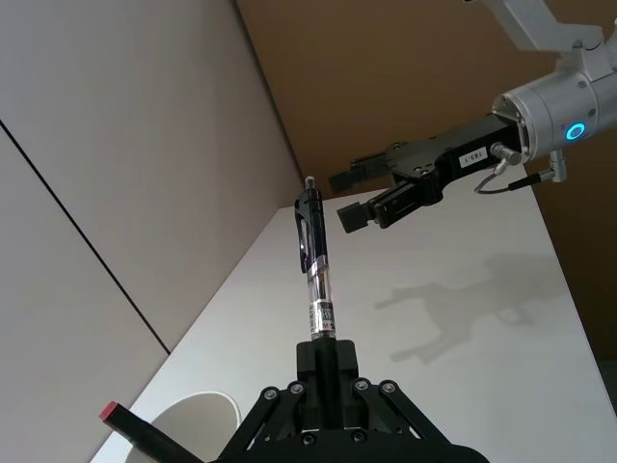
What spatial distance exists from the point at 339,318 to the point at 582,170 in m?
0.582

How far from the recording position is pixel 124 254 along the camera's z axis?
19.95 inches

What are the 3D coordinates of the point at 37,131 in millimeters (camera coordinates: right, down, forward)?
(-309, -107, 427)

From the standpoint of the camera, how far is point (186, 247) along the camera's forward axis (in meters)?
0.609

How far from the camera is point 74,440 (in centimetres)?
41.6

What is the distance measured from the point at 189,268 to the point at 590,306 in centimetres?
89.0

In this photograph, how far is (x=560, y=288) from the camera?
422 millimetres

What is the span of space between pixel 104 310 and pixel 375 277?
35.9cm

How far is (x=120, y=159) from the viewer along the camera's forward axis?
1.703 ft

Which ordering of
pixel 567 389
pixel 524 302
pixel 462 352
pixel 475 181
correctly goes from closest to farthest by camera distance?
1. pixel 567 389
2. pixel 462 352
3. pixel 524 302
4. pixel 475 181

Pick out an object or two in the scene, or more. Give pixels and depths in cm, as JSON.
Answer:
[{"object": "pen", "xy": [313, 270], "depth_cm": 17.8}]

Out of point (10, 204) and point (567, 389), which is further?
point (10, 204)

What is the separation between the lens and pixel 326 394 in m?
0.151

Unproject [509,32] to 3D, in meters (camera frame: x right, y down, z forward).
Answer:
(0.148, -0.144, 0.280)

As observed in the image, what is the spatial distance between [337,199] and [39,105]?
558 mm

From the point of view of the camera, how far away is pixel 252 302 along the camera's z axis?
59.0cm

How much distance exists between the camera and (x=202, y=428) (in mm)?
300

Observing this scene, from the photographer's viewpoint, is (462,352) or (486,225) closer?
(462,352)
